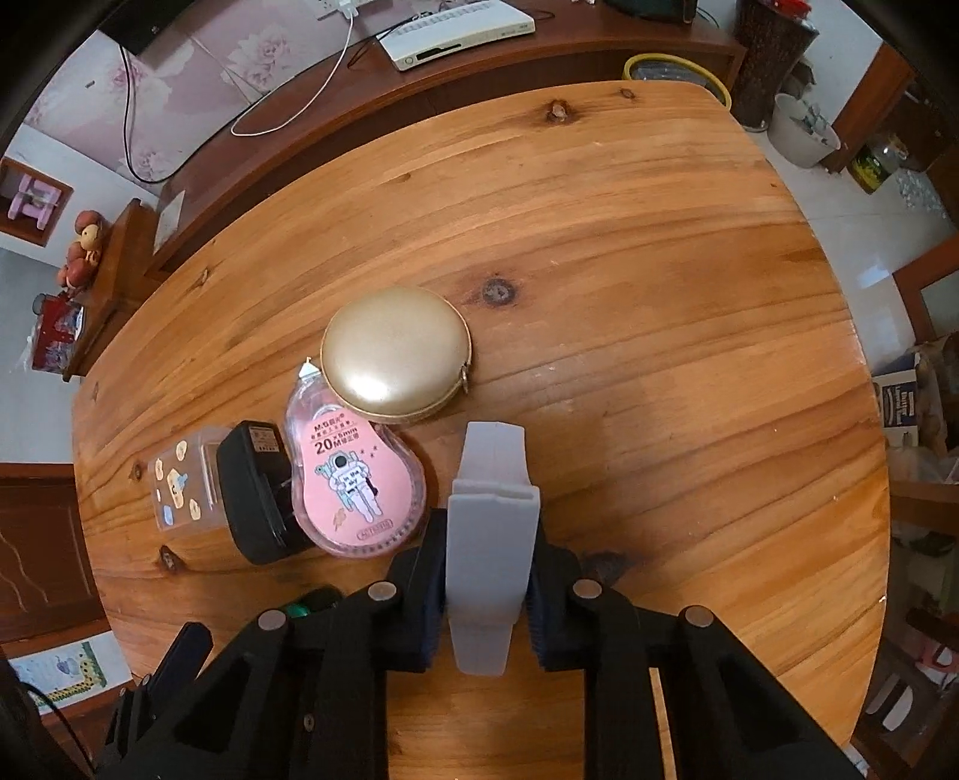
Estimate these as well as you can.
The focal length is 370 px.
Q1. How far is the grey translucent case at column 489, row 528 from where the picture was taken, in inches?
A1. 3.0in

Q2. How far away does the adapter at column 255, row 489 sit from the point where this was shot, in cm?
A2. 12.4cm

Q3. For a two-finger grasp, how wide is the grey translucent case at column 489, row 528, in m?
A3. 0.019m

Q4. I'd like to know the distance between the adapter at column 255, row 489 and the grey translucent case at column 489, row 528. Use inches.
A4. 4.1in

